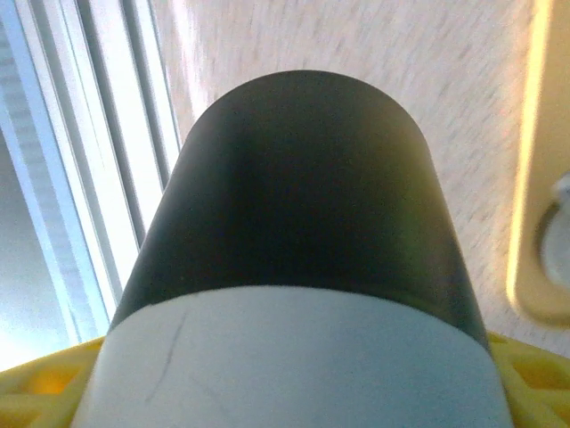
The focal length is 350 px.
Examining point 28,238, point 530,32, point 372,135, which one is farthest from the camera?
point 28,238

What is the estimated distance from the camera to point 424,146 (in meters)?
0.096

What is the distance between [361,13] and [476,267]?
18.5 centimetres

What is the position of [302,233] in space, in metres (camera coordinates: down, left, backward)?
(0.003, -0.003, -0.058)

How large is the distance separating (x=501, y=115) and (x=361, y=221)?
20.7cm

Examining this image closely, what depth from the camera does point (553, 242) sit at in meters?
0.221

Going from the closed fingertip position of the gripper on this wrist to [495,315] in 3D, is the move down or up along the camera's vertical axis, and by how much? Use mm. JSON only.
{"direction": "down", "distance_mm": 36}

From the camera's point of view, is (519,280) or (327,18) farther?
(519,280)

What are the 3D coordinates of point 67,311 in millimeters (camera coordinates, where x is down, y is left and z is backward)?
(78, 181, -285)

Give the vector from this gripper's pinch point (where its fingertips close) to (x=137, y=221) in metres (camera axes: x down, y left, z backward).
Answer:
(-0.032, 0.112, -0.165)

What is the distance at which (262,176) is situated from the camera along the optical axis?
0.222ft

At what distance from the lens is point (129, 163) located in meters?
0.246

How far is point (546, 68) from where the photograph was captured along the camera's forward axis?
0.204 metres

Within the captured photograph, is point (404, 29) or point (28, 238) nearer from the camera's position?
point (404, 29)

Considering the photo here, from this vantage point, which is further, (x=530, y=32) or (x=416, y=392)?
(x=530, y=32)

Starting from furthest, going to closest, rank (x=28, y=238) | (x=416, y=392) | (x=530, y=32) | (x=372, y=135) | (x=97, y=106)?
(x=28, y=238) → (x=97, y=106) → (x=530, y=32) → (x=372, y=135) → (x=416, y=392)

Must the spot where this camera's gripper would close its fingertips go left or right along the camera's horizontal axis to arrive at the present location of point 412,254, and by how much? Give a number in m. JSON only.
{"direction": "right", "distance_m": 0.021}

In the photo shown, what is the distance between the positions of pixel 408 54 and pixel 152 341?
0.719 feet

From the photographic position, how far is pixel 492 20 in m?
0.202

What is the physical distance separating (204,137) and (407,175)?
50mm

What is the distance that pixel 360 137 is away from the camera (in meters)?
0.077

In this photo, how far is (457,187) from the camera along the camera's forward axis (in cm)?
23.0

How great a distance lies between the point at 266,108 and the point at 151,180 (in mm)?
188

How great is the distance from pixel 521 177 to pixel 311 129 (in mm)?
204

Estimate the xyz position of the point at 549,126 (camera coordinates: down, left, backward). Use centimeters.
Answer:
(-5.6, -16.2, -21.2)

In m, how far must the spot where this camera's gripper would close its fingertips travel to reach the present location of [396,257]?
0.047

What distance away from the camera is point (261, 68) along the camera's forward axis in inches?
8.72
